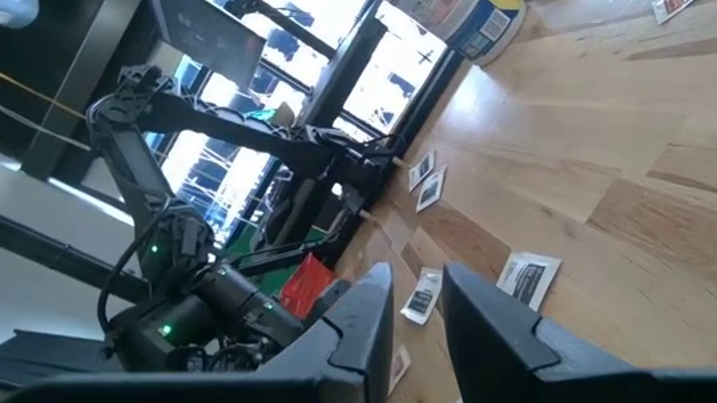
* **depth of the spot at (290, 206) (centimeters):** 103
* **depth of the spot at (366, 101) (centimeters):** 311
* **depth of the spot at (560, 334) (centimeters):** 7
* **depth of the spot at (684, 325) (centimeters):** 20
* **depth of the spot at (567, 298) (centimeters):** 27
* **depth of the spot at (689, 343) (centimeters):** 19
